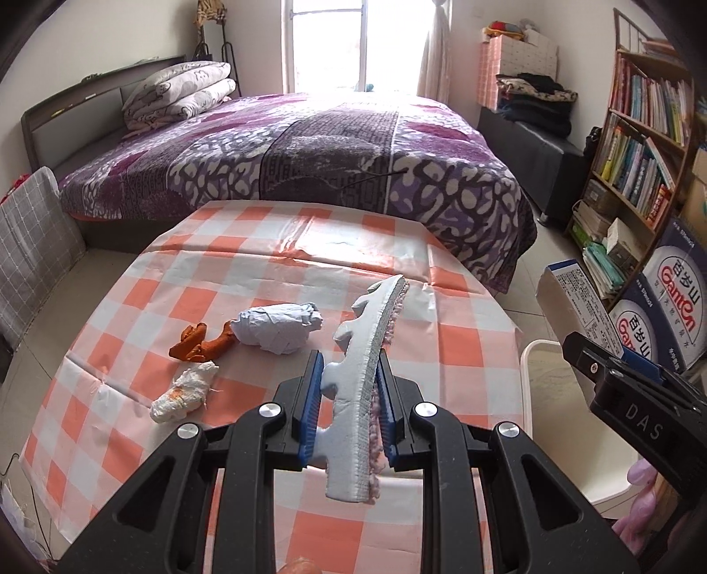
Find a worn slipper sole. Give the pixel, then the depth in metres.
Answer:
(363, 375), 0.099 metres

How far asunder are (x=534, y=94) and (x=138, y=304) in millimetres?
1989

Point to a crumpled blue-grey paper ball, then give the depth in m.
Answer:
(279, 327), 0.250 m

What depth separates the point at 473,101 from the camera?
173.1cm

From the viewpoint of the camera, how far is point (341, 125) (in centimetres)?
59.9

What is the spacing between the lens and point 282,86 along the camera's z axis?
196.2 cm

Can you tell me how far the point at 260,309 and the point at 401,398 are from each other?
0.210 metres

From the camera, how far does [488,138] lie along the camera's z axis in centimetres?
166.0

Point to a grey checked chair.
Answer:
(31, 239)

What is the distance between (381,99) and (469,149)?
3.019 feet

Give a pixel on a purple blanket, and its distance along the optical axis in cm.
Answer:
(309,146), 49.5 cm

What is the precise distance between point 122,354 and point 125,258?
0.822 metres

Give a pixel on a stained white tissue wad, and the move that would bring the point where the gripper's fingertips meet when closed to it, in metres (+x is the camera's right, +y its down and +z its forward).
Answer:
(184,393), offset (-0.157, 0.062, 0.083)

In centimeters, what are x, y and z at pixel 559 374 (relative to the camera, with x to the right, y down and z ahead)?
(32.5, 12.7, 31.2)

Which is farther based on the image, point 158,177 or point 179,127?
point 179,127

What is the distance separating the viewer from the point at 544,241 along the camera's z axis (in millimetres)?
926

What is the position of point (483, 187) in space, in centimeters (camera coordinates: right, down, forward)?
(25.4, -19.7, 44.0)

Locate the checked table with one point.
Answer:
[129, 450]

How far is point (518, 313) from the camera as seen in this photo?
659 millimetres

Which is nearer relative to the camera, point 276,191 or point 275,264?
point 275,264

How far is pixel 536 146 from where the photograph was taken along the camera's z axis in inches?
37.34

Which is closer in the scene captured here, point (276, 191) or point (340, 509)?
point (340, 509)

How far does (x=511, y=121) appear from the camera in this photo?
119.8 centimetres
